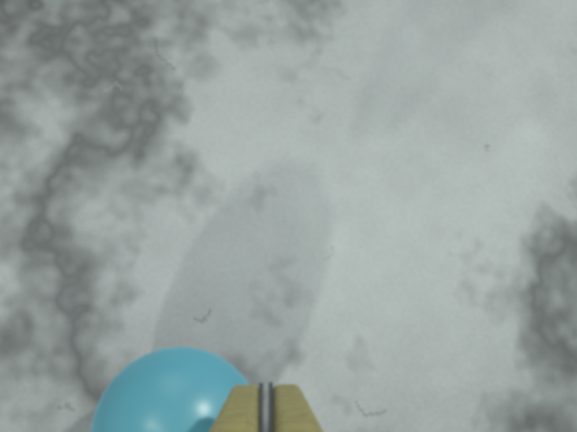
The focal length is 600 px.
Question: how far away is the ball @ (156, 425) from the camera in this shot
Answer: 12.2 centimeters

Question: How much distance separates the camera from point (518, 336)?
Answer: 17.8 centimeters

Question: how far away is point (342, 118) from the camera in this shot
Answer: 19.1 centimeters

